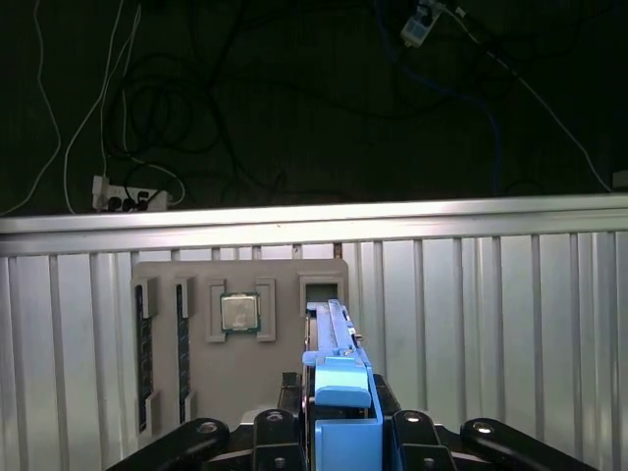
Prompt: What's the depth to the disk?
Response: 147 millimeters.

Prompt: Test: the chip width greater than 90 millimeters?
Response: Nope.

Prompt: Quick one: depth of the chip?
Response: 363 millimeters.

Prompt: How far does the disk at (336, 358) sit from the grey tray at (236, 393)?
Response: 267 millimeters.

